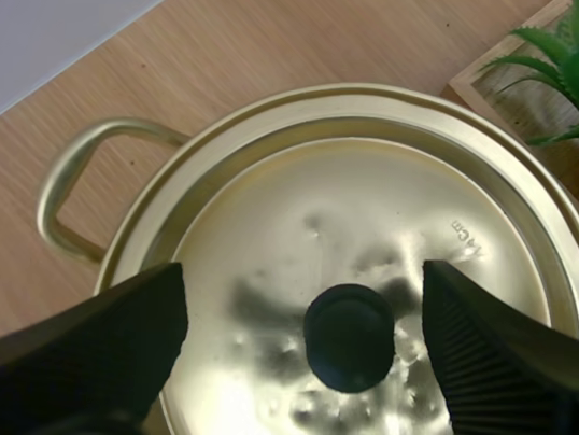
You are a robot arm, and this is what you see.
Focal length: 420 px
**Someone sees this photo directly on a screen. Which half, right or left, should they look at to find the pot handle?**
left

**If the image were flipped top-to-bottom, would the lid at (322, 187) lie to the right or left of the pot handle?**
right

